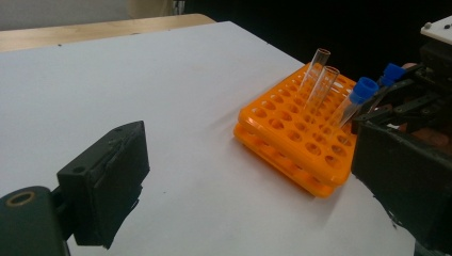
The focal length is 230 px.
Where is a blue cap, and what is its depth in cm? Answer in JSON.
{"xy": [366, 86], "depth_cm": 18.7}
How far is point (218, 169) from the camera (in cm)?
24.7
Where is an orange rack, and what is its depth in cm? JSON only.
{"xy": [289, 136], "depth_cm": 24.7}
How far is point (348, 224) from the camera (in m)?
0.238
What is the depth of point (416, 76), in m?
0.267
